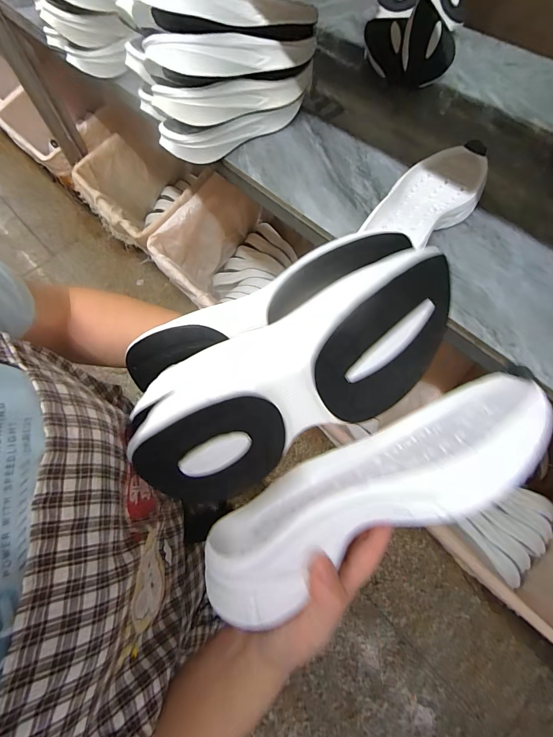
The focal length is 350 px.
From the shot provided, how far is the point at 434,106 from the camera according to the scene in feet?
2.08

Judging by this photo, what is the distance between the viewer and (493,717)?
97.9cm

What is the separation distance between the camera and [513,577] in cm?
92.5

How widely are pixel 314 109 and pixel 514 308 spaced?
0.56 m

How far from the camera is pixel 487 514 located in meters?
0.97

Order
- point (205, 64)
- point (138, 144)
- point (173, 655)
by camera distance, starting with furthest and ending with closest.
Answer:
1. point (138, 144)
2. point (205, 64)
3. point (173, 655)

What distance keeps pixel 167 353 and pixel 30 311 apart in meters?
0.11

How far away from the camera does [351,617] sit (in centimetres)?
108.7

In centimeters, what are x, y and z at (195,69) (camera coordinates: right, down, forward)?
(-10.8, -40.2, 45.8)

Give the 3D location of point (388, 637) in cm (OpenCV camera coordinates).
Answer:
(32.7, 77.8, 106.4)

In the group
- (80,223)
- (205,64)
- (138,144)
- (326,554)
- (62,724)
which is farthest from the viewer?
(80,223)

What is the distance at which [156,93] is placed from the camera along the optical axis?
0.48 meters

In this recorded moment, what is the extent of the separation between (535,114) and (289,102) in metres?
0.43

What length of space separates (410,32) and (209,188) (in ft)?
2.19

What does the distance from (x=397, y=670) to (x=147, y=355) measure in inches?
47.76

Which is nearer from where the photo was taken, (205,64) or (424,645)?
(205,64)

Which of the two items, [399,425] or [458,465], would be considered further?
[399,425]

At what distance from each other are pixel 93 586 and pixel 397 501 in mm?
191

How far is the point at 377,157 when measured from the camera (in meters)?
0.57

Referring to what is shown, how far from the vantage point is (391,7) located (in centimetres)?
68.3

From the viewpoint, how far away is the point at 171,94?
482 millimetres

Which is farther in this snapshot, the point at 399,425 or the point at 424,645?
the point at 424,645

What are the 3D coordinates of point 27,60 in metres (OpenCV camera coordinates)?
(-0.774, -0.962, 1.068)
